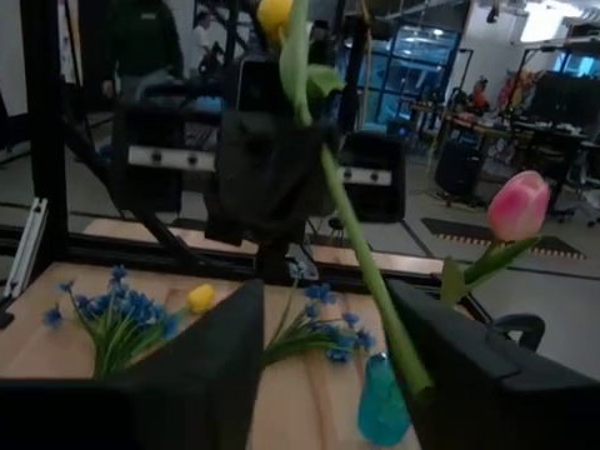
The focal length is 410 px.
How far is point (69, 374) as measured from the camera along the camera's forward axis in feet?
1.458

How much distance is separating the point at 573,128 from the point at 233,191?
15.736 feet

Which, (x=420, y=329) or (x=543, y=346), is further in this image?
(x=543, y=346)

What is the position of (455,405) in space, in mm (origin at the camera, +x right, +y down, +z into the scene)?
(28, 33, 74)

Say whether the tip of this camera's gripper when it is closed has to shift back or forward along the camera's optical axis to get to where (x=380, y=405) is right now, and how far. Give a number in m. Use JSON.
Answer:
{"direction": "forward", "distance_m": 0.307}

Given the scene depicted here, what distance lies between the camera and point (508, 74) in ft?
16.672

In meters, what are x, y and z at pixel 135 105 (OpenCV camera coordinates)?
(-0.092, -0.067, 0.225)

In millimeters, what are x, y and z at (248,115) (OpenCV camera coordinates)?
(-28, -59, 217)

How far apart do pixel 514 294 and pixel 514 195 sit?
2.729 metres

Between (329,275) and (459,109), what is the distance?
501.9 centimetres

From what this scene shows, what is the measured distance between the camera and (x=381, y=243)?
3.039 meters

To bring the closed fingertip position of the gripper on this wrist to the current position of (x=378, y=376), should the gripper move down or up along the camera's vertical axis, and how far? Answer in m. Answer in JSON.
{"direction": "down", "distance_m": 0.139}

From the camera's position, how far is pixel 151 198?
22.7 cm

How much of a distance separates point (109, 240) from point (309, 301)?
0.361 meters

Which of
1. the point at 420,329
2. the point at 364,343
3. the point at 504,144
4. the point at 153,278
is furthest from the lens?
the point at 504,144

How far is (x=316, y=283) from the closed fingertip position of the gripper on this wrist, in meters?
0.595

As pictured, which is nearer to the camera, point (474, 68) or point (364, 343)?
point (364, 343)

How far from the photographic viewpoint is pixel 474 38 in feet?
16.454

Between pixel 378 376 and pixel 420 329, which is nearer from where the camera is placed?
pixel 420 329

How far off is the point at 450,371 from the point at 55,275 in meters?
0.668

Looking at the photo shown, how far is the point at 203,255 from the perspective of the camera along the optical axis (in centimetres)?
70.5

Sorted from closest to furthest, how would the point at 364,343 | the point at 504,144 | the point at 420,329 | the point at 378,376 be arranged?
the point at 420,329
the point at 378,376
the point at 364,343
the point at 504,144

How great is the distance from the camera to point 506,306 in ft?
8.119

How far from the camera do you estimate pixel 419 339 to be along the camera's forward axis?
8.7 centimetres

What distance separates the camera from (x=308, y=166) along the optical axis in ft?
0.628

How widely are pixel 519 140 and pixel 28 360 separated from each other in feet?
15.838

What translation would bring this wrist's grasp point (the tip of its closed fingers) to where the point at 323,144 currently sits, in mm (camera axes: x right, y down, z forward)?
(2, -54, 68)
